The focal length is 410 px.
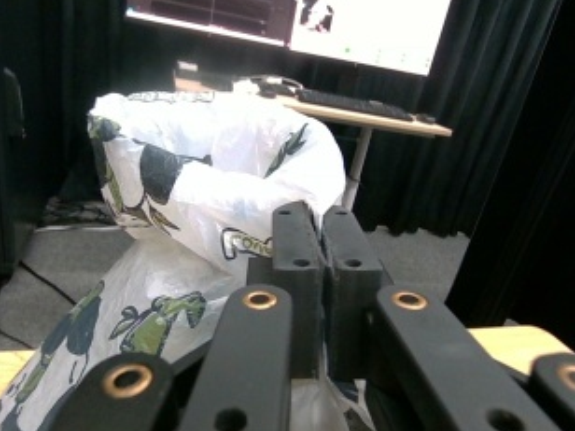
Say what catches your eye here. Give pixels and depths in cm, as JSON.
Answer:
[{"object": "monitor", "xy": [310, 13], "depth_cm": 156.2}, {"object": "bag", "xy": [200, 187], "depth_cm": 13.6}]

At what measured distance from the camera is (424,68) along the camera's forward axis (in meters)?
1.646

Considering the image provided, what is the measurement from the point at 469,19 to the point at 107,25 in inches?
64.70

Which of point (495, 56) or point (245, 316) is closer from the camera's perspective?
point (245, 316)

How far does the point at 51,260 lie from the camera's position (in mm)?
1473

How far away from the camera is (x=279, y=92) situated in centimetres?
144.9

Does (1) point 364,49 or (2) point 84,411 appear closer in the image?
(2) point 84,411

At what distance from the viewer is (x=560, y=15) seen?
1.132 m

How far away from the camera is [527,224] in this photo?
132.2 centimetres

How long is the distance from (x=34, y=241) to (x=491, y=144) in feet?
7.729

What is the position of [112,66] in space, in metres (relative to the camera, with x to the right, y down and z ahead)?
(-0.734, -0.627, 1.661)

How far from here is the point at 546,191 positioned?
127.9 cm

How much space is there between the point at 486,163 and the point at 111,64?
2045 millimetres

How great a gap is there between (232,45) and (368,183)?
98.3cm

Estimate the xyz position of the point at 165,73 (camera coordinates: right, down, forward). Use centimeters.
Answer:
(-51.8, -60.0, 168.6)

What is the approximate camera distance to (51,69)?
1.576 metres

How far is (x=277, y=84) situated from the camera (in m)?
1.560

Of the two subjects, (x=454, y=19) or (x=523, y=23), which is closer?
(x=454, y=19)
